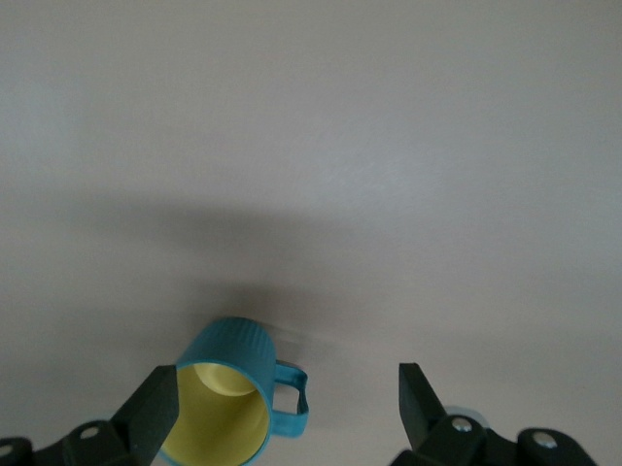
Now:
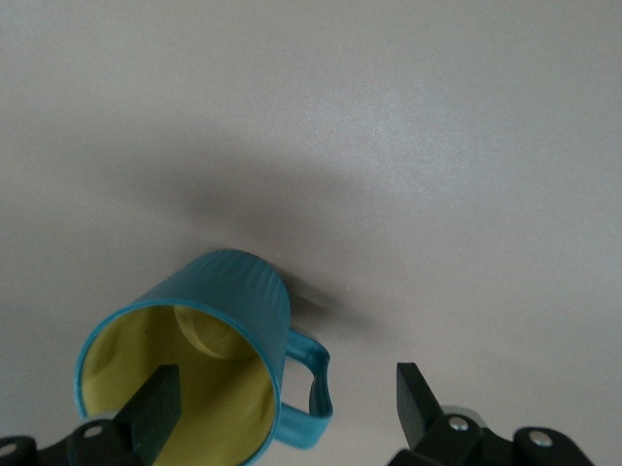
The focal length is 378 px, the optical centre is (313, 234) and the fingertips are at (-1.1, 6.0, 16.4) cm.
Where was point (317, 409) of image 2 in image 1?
[300, 410]
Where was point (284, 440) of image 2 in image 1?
[278, 433]
